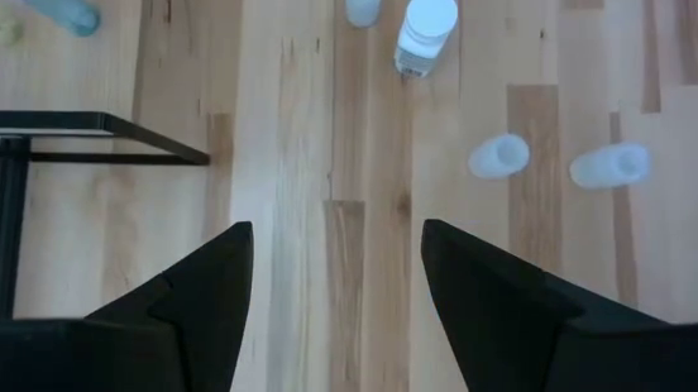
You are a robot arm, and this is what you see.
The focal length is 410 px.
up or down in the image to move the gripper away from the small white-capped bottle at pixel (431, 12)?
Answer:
Down
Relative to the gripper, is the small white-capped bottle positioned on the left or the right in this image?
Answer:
Right
